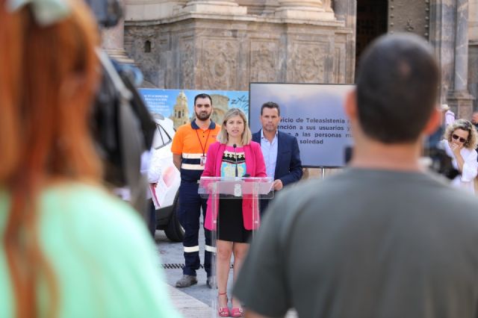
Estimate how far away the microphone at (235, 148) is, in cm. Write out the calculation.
Edges: (234, 143), (235, 176)
True size across the view ≈ 28.4 cm
Size in the image = √((235 - 234)² + (176 - 143)²) = 33 px
Focal length ≈ 1510 px
Depth = focal length · true size / size in the image = 1510 · 28.4 / 33 = 1299.5 cm
